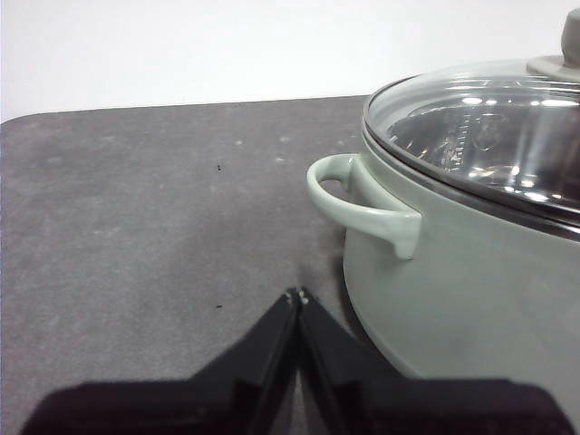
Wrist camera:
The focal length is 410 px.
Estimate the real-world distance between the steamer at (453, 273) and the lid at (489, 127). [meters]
I get 0.190 m.
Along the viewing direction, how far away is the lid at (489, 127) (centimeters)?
It's roughly 32.1 cm from the lens.
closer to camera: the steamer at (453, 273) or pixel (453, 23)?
The nearer one is the steamer at (453, 273).
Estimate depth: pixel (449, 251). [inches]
Maybe 6.9 in.
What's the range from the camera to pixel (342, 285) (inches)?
Looks like 12.9 in.
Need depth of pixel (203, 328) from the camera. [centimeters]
29.2 cm or so.
